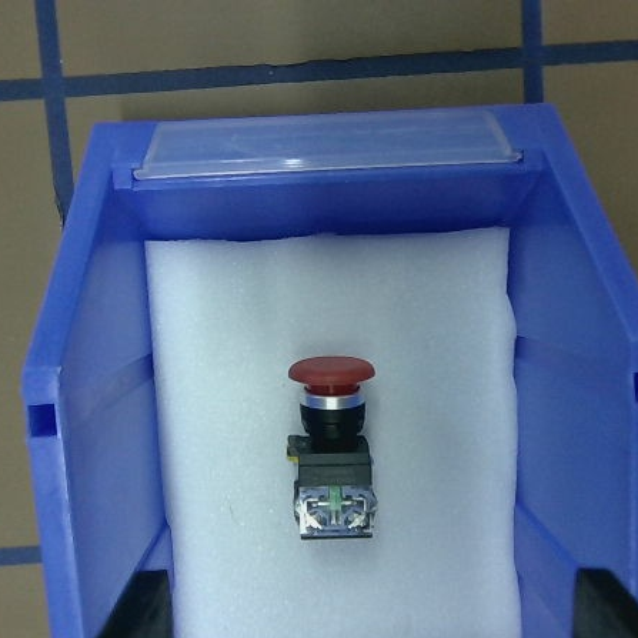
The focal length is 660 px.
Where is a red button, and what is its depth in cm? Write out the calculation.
Location: (330, 377)
Edge pixels: (290, 376), (371, 376)
Apparent size = 371 - 290 = 81 px
True size ≈ 3.5 cm
Distance from the camera = focal length × true size / apparent size = 660 × 3.5 / 81 = 28.5 cm
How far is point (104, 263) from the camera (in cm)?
25.9
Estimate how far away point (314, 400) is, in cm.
28.8
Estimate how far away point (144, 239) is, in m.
0.307
